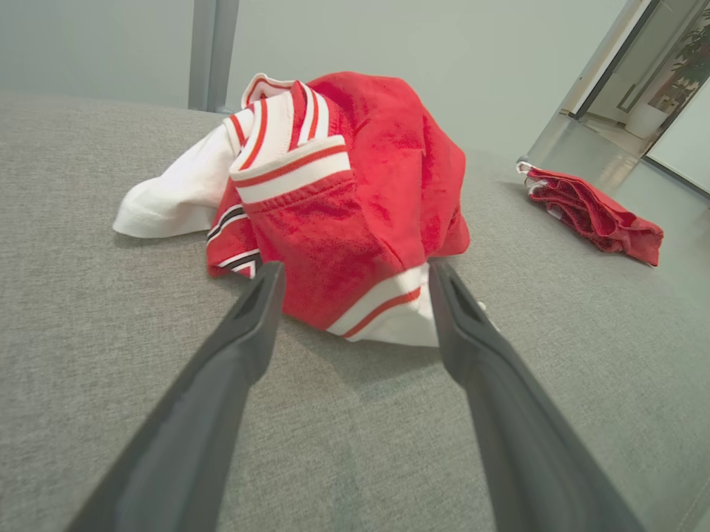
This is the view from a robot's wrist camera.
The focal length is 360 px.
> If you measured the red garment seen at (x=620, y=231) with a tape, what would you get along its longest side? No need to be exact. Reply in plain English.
Lengthwise, the red garment seen at (x=620, y=231) comes in at around 0.20 m.
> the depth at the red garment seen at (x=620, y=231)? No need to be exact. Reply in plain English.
The distance between the camera and the red garment seen at (x=620, y=231) comes out to 0.39 m.
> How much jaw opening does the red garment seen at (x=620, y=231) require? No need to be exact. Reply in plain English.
Width-wise, the red garment seen at (x=620, y=231) comes in at 0.05 m.
